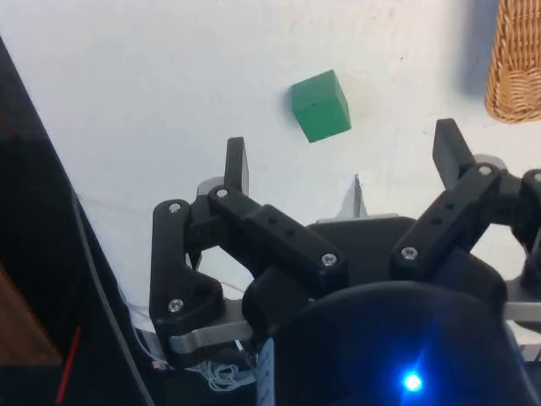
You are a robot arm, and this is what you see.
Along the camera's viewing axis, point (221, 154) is 68.2cm out.
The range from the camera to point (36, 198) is 156.6cm.
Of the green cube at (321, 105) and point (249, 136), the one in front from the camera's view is the green cube at (321, 105).
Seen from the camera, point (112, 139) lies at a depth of 67.2cm.
